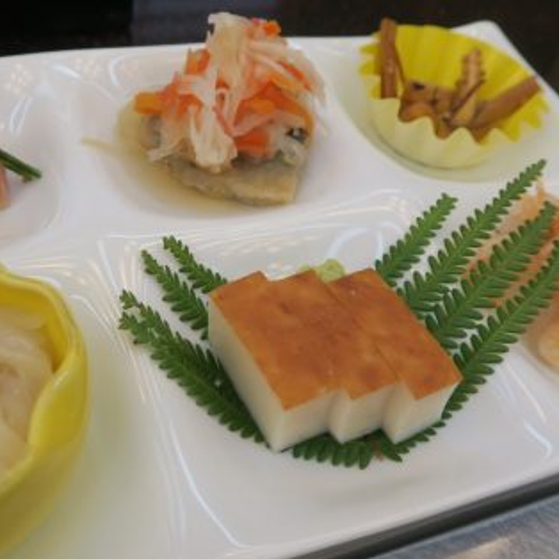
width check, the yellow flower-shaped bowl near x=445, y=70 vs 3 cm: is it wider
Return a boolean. true
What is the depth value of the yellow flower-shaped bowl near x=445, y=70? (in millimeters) 312 mm
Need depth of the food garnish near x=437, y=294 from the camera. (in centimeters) 23.0 cm
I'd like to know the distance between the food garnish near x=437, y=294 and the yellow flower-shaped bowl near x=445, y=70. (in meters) 0.107 m
